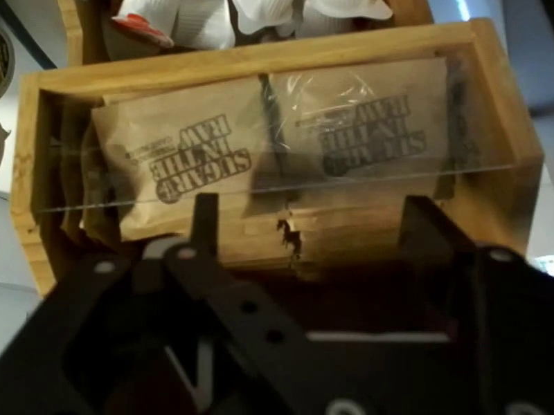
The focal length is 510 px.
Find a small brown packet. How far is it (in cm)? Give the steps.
Pixel: (183, 137)
Edges: (110, 175), (270, 142)
Size in the image = √((270 − 110)² + (175 − 142)²) = 163 px
Physical size ≈ 5.8 cm
Distance = focal length × physical size ÷ size in the image = 510 × 5.8 ÷ 163 = 18.1 cm
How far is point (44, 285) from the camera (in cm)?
17.1
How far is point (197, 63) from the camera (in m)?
0.18
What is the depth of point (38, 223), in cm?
16.2
